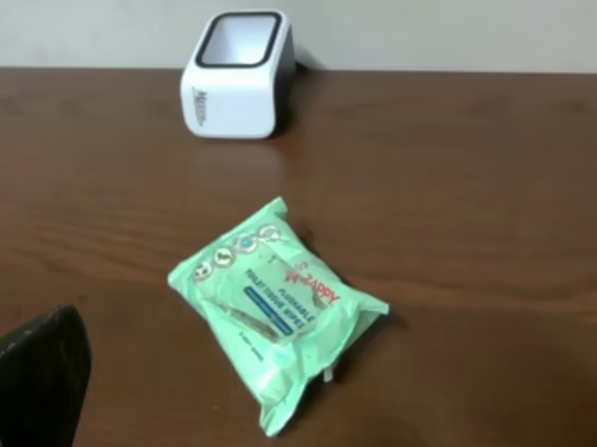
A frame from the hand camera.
Cropping away the lower part of the picture bit by bit, which of the green packet at (286, 316) or the white box scanner is the last to remain?
(1) the white box scanner (2) the green packet
Answer: 1
If the gripper must move toward the white box scanner, should it shift left or right in this view?
(1) left (2) right
Answer: 1
If a sensor reports each object's distance from the lens in meters, which reading would be lower, the white box scanner or the green packet at (286, 316)?
(1) the green packet (2) the white box scanner
Answer: 1
Treated as a south-up map, would the green packet at (286, 316) lie to the north of the white box scanner?
(1) no (2) yes
Answer: 2
Would a camera move just long enough to touch the white box scanner be too short to touch the green packet at (286, 316)?
(1) no (2) yes
Answer: 1
